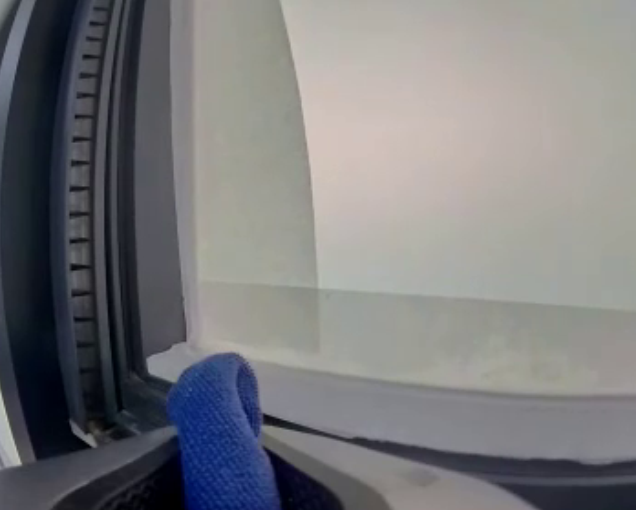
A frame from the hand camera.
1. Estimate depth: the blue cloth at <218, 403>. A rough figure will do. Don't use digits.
seven centimetres
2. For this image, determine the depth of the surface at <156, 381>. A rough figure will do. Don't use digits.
twelve centimetres
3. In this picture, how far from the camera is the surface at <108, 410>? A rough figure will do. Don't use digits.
eleven centimetres
